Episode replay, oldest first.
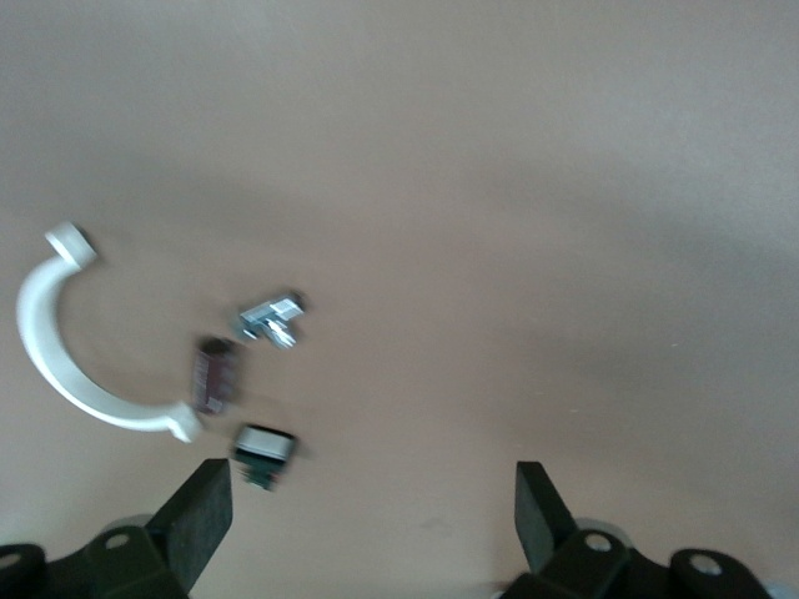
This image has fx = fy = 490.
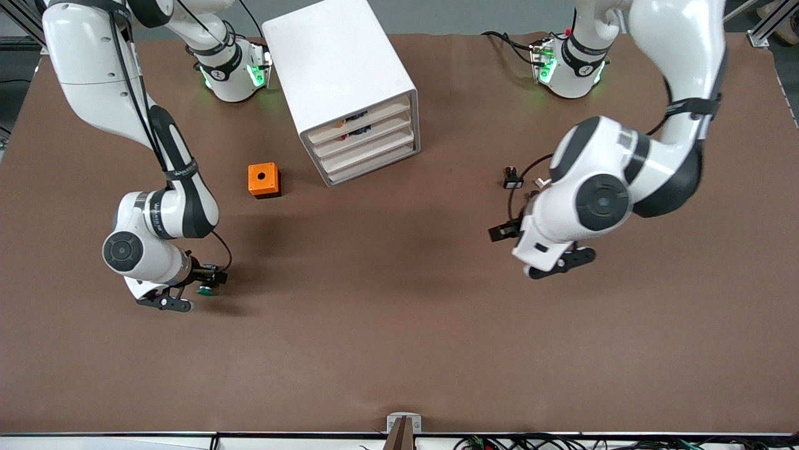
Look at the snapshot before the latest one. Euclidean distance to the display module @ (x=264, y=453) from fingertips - 0.289m.
